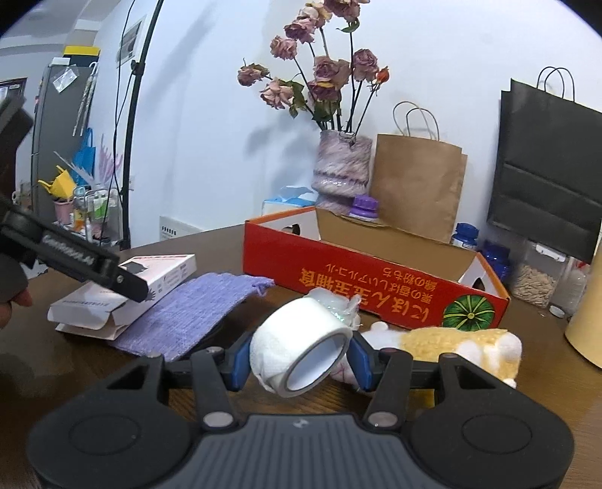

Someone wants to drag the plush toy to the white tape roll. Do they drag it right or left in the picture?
left

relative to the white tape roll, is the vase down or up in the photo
up

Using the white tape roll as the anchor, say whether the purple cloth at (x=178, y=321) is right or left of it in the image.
left

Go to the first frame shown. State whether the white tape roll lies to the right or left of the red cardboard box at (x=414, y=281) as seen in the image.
left

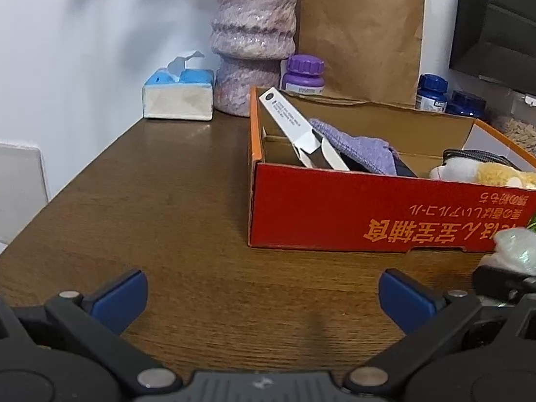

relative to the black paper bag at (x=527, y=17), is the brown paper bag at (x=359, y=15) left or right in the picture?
left

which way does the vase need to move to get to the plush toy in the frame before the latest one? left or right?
right

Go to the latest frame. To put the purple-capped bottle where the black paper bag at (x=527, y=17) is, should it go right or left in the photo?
right

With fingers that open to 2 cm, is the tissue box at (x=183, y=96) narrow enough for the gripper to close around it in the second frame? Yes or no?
No.

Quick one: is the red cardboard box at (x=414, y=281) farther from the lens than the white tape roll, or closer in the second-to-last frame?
farther

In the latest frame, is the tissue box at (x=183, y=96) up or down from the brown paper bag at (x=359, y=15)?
down

